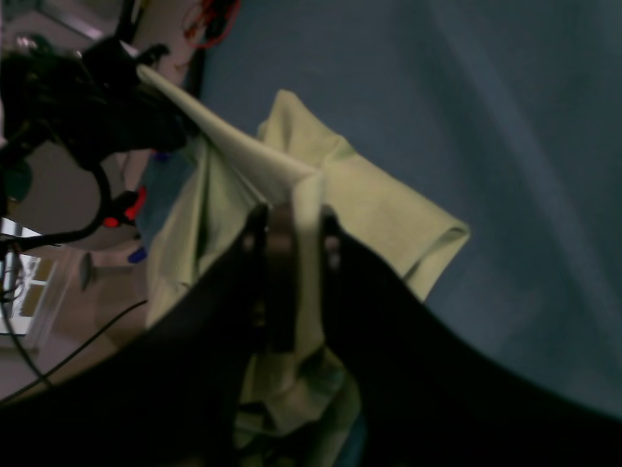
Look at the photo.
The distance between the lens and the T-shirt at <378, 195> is 18.7 cm.
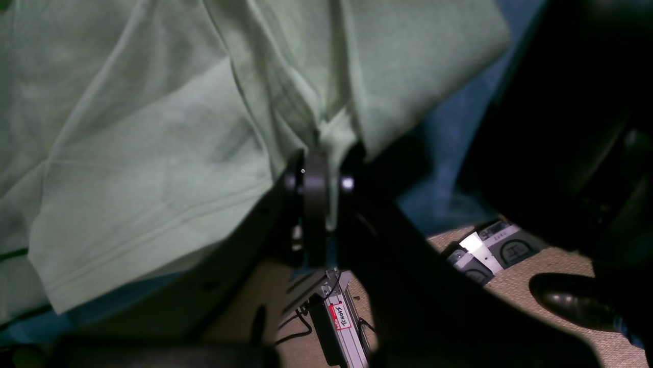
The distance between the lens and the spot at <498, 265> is 57.8 cm.
